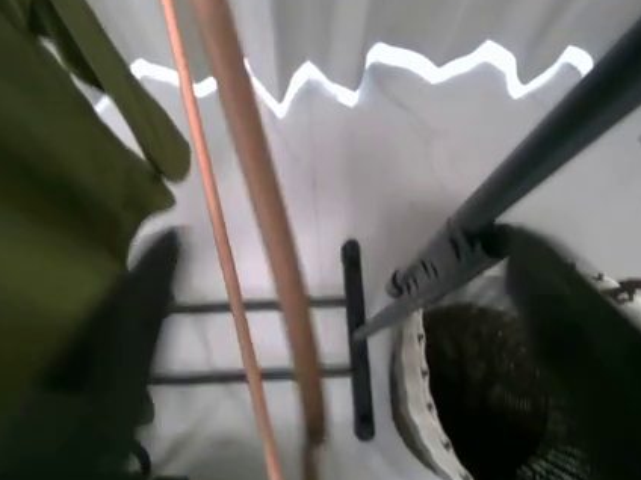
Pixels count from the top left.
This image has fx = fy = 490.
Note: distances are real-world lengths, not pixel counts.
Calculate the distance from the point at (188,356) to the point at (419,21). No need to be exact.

Best guess: 85 cm.

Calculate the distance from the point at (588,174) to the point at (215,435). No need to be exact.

Best guess: 103 cm.

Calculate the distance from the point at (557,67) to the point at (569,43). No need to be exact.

Best guess: 10 cm.

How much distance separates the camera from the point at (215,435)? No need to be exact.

Estimated at 96 cm.

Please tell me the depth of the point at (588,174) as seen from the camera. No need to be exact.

About 117 cm from the camera.

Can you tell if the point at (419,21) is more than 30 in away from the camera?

Yep

